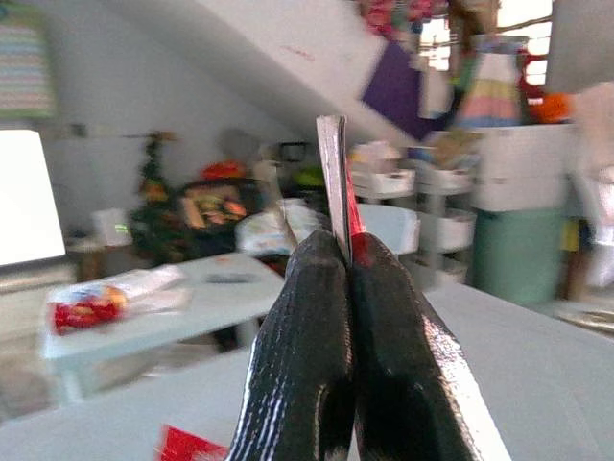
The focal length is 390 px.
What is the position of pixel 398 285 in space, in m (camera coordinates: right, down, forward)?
(0.017, 0.011, 0.070)

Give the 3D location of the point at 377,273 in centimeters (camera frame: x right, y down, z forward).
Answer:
(1.4, 0.9, 7.3)

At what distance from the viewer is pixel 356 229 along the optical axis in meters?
0.090

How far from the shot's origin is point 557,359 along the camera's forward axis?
18.07 inches

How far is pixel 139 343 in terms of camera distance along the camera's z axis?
1.014 meters

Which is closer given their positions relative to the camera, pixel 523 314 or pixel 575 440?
pixel 575 440

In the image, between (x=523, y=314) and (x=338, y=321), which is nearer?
(x=338, y=321)

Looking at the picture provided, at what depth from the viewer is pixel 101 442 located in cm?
35.1

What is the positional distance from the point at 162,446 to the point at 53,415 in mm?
180

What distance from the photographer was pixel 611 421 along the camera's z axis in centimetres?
36.4

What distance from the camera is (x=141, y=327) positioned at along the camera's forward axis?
106.0 cm

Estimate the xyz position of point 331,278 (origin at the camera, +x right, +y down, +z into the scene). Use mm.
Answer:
(5, 10, 70)

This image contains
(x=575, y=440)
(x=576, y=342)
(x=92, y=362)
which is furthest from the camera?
(x=92, y=362)

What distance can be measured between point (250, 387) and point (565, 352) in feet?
1.785

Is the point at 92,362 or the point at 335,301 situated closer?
the point at 335,301

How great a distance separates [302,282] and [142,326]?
113.1 centimetres

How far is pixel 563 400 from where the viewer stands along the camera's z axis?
0.391 metres

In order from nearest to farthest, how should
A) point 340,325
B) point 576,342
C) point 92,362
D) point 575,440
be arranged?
point 340,325, point 575,440, point 576,342, point 92,362

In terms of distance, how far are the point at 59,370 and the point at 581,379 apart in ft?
3.466

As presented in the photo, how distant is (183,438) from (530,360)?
1.302 ft

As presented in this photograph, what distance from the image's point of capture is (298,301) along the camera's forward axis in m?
0.066

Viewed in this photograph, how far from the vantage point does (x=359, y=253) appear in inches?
3.22
